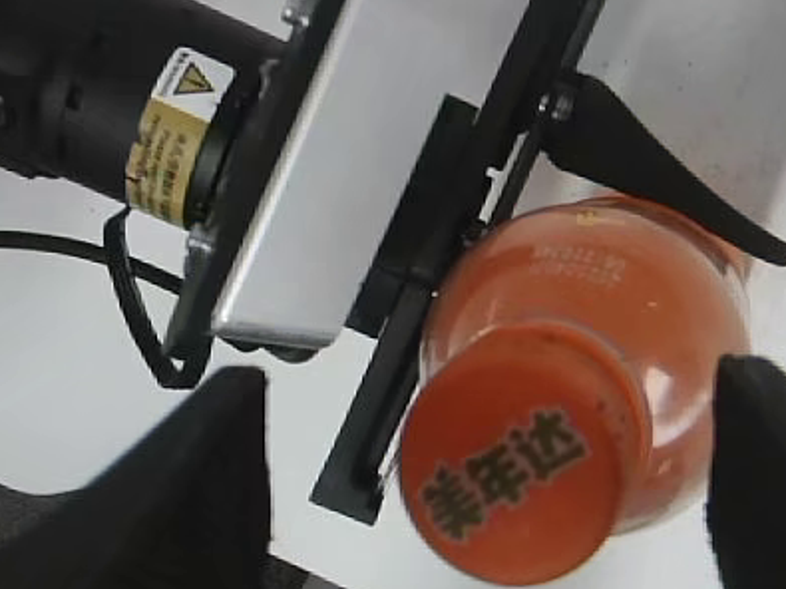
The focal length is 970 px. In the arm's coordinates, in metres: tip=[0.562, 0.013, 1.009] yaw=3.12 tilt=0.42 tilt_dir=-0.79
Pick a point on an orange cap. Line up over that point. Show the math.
Orange cap: pixel (526, 444)
Spot straight below the gripper: (492, 436)
Gap right in the image: about 0.006 m
Gap up in the image: about 0.001 m
Image right, in the arm's axes = (cos(yaw), sin(yaw)) = (cos(3.12), sin(3.12)) = (-1.000, 0.022)
Image up, in the arm's axes = (-sin(yaw), cos(yaw)) = (-0.022, -1.000)
Move = gap right * image right + gap up * image up = 0.006 * (-1.000, 0.022) + 0.001 * (-0.022, -1.000) = (-0.006, -0.001) m
New position = tip + move = (0.562, 0.013) + (-0.006, -0.001) = (0.556, 0.012) m
Distance to move = sqrt((-0.006)^2 + (-0.001)^2) = 0.006 m
Lined up already (within 0.02 m)? 0.006 < 0.02, so yes
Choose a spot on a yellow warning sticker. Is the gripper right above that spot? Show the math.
Yellow warning sticker: pixel (168, 142)
Spot straight below the gripper: (492, 436)
Gap right in the image: about -0.104 m
Gap up in the image: about 0.032 m
Image right, in the arm's axes = (cos(yaw), sin(yaw)) = (cos(3.12), sin(3.12)) = (-1.000, 0.022)
Image up, in the arm's axes = (-sin(yaw), cos(yaw)) = (-0.022, -1.000)
Move = gap right * image right + gap up * image up = -0.104 * (-1.000, 0.022) + 0.032 * (-0.022, -1.000) = (0.103, -0.034) m
New position = tip + move = (0.562, 0.013) + (0.103, -0.034) = (0.665, -0.021) m
Distance to move = sqrt(0.103^2 + (-0.034)^2) = 0.108 m
Lined up (within 0.02 m)? 0.108 >= 0.02, so no
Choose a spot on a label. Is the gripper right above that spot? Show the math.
Label: pixel (194, 82)
Spot straight below the gripper: (492, 436)
Gap right in the image: about -0.099 m
Gap up in the image: about 0.045 m
Image right, in the arm's axes = (cos(yaw), sin(yaw)) = (cos(3.12), sin(3.12)) = (-1.000, 0.022)
Image up, in the arm's axes = (-sin(yaw), cos(yaw)) = (-0.022, -1.000)
Move = gap right * image right + gap up * image up = -0.099 * (-1.000, 0.022) + 0.045 * (-0.022, -1.000) = (0.098, -0.047) m
New position = tip + move = (0.562, 0.013) + (0.098, -0.047) = (0.660, -0.034) m
Distance to move = sqrt(0.098^2 + (-0.047)^2) = 0.109 m
Lined up (within 0.02 m)? 0.109 >= 0.02, so no
